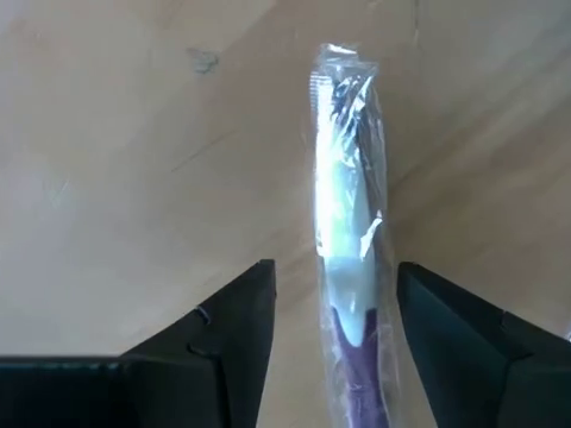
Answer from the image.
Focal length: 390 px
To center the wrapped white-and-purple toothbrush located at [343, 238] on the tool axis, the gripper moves 0.0 centimeters right and 1.7 centimeters up.
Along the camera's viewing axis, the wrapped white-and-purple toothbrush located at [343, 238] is 9.6 centimeters out.
